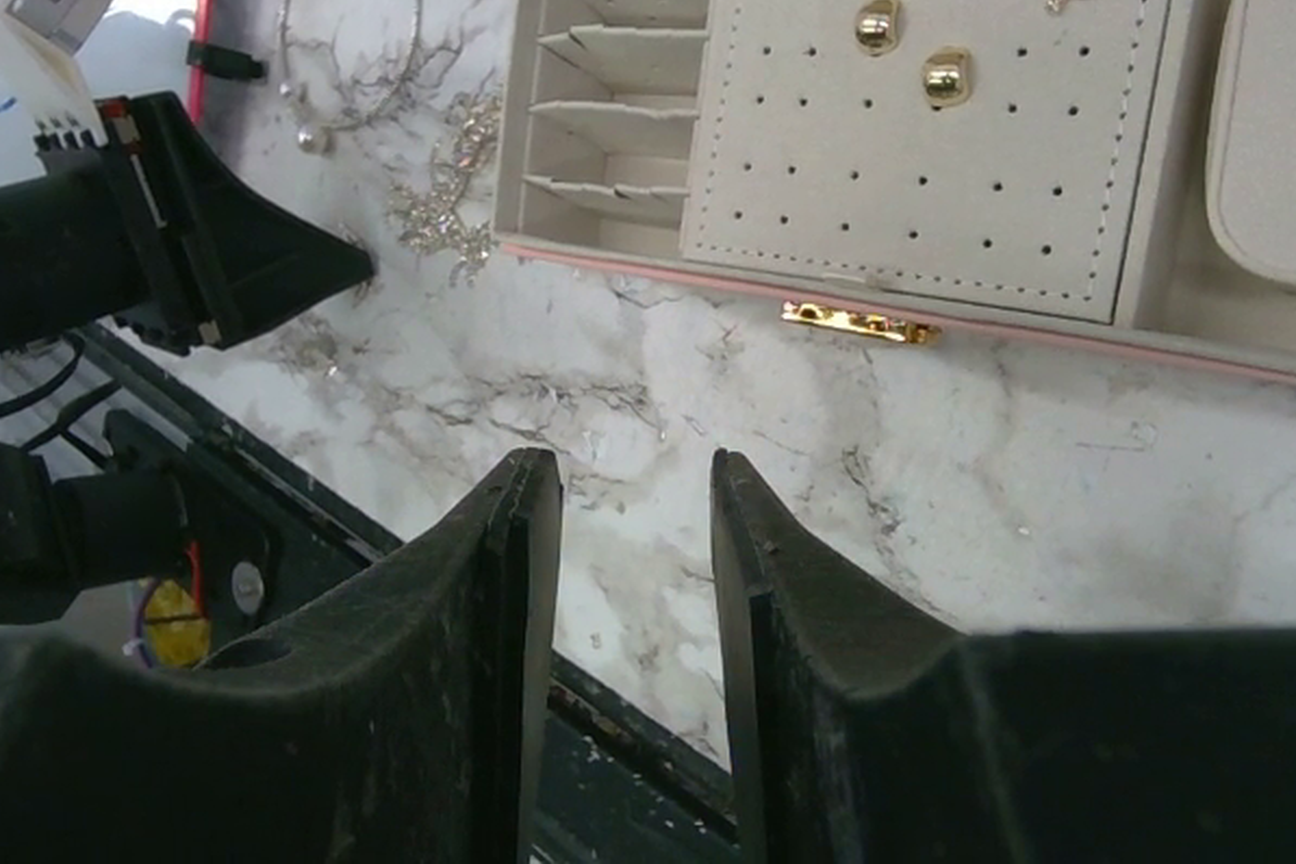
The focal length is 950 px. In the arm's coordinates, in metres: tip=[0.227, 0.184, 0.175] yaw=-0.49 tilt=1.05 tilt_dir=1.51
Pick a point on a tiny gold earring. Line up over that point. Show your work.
Tiny gold earring: pixel (873, 29)
Where the gripper would land: (977, 425)
Offset right in the image ≈ 0.006 m (measured in the arm's xy plane; from this camera angle, the point appears left of the landing spot)
Offset up in the image ≈ 0.093 m
Image right, in the arm's axes = (cos(yaw), sin(yaw)) = (cos(-0.49), sin(-0.49)) = (0.882, -0.471)
Image up, in the arm's axes = (-sin(yaw), cos(yaw)) = (0.471, 0.882)
Move = offset right × image right + offset up × image up = 0.006 × (0.882, -0.471) + 0.093 × (0.471, 0.882) = (0.049, 0.079) m
Target = tip + move = (0.227, 0.184) + (0.049, 0.079) = (0.276, 0.263) m
Distance to move = √(0.049² + 0.079²) = 0.093 m
Lined up already (within 0.02 m)? 0.093 ≥ 0.02, so no
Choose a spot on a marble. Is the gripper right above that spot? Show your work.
Marble: pixel (1060, 489)
Where the gripper would land: (977, 425)
Offset right in the image ≈ 0.022 m
Offset up in the image ≈ -0.018 m
Image right, in the arm's axes = (cos(yaw), sin(yaw)) = (cos(-0.49), sin(-0.49)) = (0.882, -0.471)
Image up, in the arm's axes = (-sin(yaw), cos(yaw)) = (0.471, 0.882)
Move = offset right × image right + offset up × image up = 0.022 × (0.882, -0.471) + (-0.018) × (0.471, 0.882) = (0.011, -0.026) m
Target = tip + move = (0.227, 0.184) + (0.011, -0.026) = (0.238, 0.158) m
Distance to move = √(0.011² + (-0.026)²) = 0.028 m
Lined up (within 0.02 m)? 0.028 ≥ 0.02, so no
